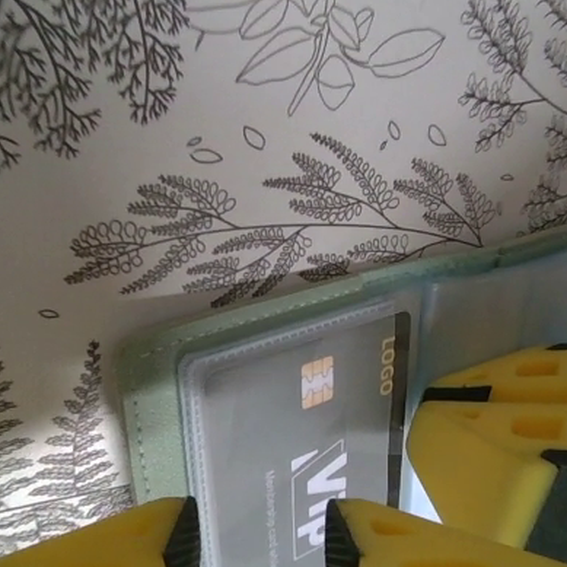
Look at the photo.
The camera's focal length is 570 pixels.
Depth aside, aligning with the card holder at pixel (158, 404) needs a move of 0.020 m left and 0.008 m up.
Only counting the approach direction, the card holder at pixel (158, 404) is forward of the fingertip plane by 0.022 m.
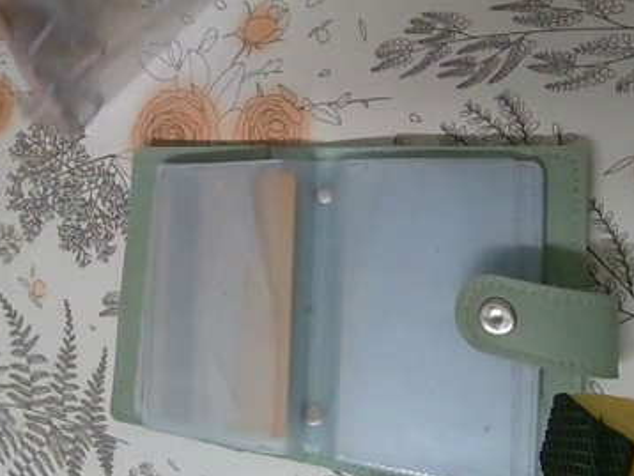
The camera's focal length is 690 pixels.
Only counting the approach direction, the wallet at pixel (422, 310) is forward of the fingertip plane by 0.098 m.
